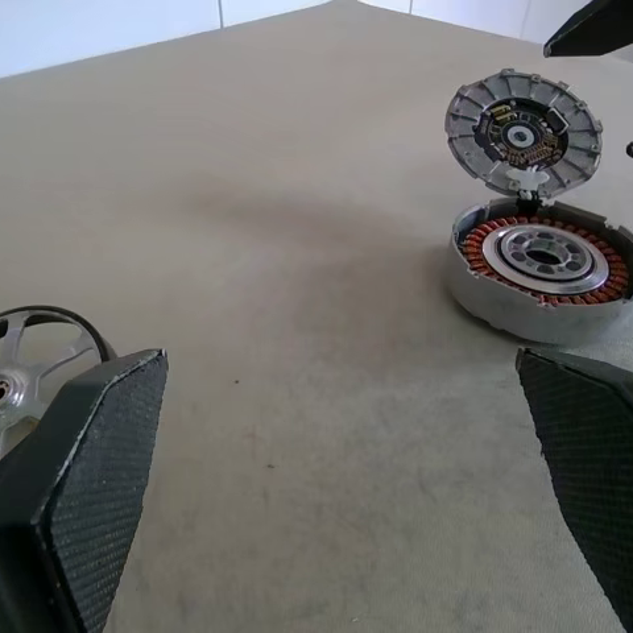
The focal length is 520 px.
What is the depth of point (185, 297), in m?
0.277
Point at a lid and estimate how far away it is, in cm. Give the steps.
Location: (522, 132)
Opposite edges: (446, 117), (598, 152)
Apparent size = sqrt((598 - 446)^2 + (152 - 117)^2) = 156 px
True size: about 8.6 cm
Distance = focal length * true size / apparent size = 520 * 8.6 / 156 = 28.7 cm
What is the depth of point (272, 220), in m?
0.328
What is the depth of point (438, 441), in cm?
21.1
